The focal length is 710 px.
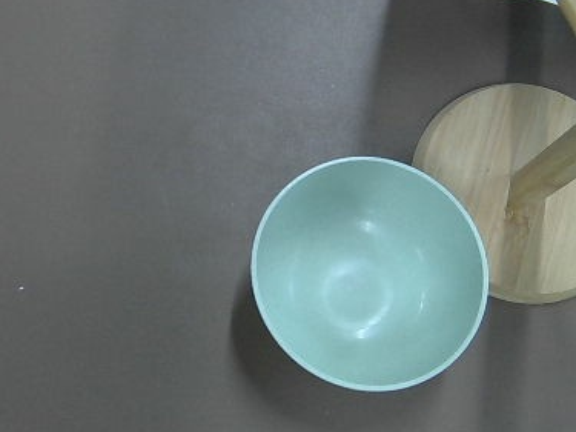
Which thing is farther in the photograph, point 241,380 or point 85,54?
point 85,54

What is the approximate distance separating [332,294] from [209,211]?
0.095 metres

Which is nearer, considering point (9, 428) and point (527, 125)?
point (9, 428)

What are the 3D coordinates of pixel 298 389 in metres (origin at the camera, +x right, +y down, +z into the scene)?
(0.006, 0.106, 0.432)

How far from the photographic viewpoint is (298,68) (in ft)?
1.618

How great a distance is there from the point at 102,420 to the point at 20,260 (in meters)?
0.111

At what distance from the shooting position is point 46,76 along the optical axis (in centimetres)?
47.3

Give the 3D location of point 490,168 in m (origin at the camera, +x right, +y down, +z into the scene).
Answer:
(0.133, -0.031, 0.475)

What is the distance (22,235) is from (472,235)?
27.4cm

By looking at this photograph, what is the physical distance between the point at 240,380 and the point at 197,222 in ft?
0.341

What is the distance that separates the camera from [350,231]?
0.448 metres

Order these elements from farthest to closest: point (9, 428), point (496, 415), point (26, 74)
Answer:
1. point (26, 74)
2. point (496, 415)
3. point (9, 428)

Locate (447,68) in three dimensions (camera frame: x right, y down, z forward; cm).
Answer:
(11.1, -10.3, 50.5)

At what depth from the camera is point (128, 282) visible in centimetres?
43.9

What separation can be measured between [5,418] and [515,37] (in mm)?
425

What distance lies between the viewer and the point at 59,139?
1.513 feet

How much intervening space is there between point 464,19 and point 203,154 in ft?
0.699

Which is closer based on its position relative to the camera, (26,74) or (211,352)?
(211,352)

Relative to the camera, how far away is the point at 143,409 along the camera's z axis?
1.374ft

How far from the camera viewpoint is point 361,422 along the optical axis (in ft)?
1.412

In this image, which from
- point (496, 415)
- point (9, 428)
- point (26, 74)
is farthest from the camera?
point (26, 74)

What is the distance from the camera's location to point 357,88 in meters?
0.494

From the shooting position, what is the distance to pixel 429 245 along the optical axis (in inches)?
17.12
